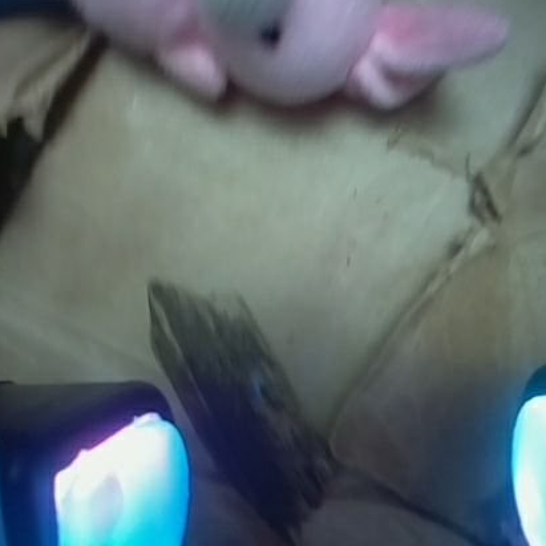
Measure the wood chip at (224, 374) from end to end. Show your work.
Actual size ≈ 7.2 cm
Endpoints: (173, 286), (307, 517)
Apparent size = √((307 - 173)² + (517 - 286)²) = 267 px
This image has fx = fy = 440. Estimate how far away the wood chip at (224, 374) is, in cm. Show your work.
Depth = focal length · actual size / apparent size = 440 · 7.2 / 267 = 11.9 cm
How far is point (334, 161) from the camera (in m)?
0.11
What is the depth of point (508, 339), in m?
0.11
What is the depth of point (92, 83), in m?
0.11
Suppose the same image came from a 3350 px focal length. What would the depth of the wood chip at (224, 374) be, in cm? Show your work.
Depth = focal length · actual size / apparent size = 3350 · 7.2 / 267 = 90.3 cm
